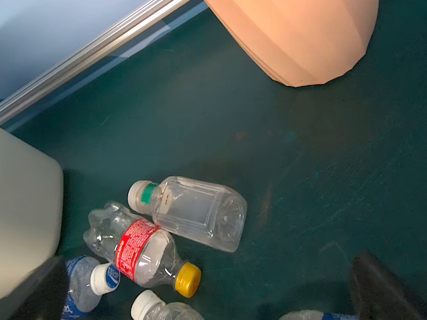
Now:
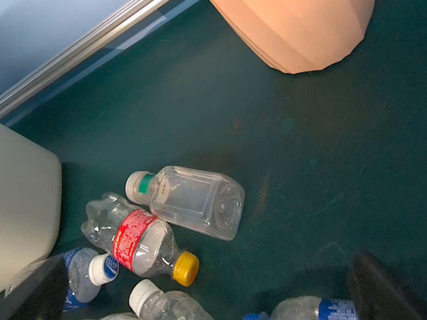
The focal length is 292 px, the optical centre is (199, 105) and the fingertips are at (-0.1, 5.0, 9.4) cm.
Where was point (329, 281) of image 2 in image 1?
[330, 296]
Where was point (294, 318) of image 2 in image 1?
out of view
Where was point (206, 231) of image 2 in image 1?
[209, 243]
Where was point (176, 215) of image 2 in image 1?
[178, 225]
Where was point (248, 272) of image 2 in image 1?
[250, 284]
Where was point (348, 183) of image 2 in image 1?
[350, 197]
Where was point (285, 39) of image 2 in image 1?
[289, 54]
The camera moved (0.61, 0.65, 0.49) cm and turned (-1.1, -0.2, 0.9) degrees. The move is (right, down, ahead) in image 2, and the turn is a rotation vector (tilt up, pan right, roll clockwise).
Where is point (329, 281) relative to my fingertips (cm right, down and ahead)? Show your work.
Same point in image 1: (330, 296)
Lens distortion: small
Corrected for the turn = (330, 296) rotated by (1.1, 0.2, -0.9) degrees = (333, 286)
Shift in y = 286 - 281 = 5 px, too small to triangulate
Depth: about 26.5 cm
Right of the camera: about 11.8 cm
Down from the camera: about 15.0 cm
Offset = (right, down, depth) - fingertips = (11.8, 15.0, 26.5) - (-0.1, 5.0, 9.4) = (11.9, 10.0, 17.1) cm
Would closing now pinch that exact spot? no
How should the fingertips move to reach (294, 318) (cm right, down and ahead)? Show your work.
Same point in image 1: out of view, so can't triangulate
Depth: about 22.6 cm
Right of the camera: about 7.4 cm
Down from the camera: about 15.5 cm
Offset = (right, down, depth) - fingertips = (7.4, 15.5, 22.6) - (-0.1, 5.0, 9.4) = (7.5, 10.5, 13.2) cm
Would closing now pinch that exact spot? no
